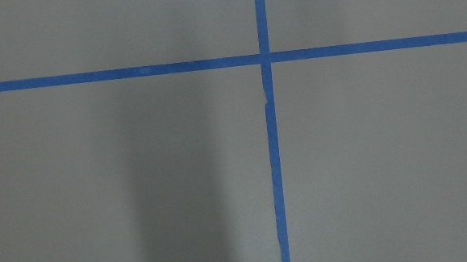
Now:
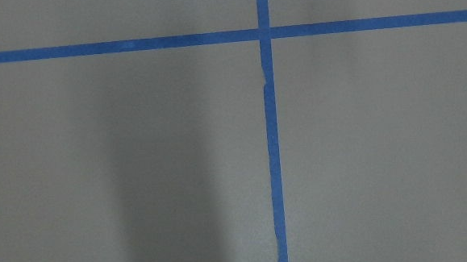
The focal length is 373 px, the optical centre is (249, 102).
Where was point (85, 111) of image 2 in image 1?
[107, 130]
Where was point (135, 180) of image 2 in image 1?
[150, 191]
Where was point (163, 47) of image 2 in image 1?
[175, 71]
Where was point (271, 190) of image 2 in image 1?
[273, 199]
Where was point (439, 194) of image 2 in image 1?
[427, 201]
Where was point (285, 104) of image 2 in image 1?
[284, 120]
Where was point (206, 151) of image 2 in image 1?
[214, 164]
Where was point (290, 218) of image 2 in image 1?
[292, 225]
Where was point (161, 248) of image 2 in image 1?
[174, 254]
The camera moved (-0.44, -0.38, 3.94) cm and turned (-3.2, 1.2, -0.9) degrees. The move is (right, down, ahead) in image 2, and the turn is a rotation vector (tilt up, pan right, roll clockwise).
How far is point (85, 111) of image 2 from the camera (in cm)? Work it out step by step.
Same point in image 1: (107, 130)
Lens distortion: small
Corrected for the turn = (107, 130) rotated by (3.2, -1.2, 0.9) degrees = (98, 107)
Disparity in x = 98 - 85 = 13 px
Pixels from centre = 98 - 249 = -151 px
Depth = (focal length × move right - pixels from centre × move ahead) / disparity = (373 × (-0.44) - (-151) × 3.94) / 13 = (-164.12 - (-594.94)) / 13 = 430.82 / 13 = 33.1 cm
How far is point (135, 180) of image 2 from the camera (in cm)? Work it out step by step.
Same point in image 1: (150, 191)
Lens distortion: small
Corrected for the turn = (150, 191) rotated by (3.2, -1.2, 0.9) degrees = (142, 168)
Disparity in y = 168 - 180 = -12 px
Pixels from centre = 168 - 102 = 66 px
Depth = (focal length × move down - pixels from centre × move ahead) / disparity = (373 × (-0.38) - 66 × 3.94) / (-12) = (-141.74 - 260.04) / (-12) = -401.78 / (-12) = 33.5 cm
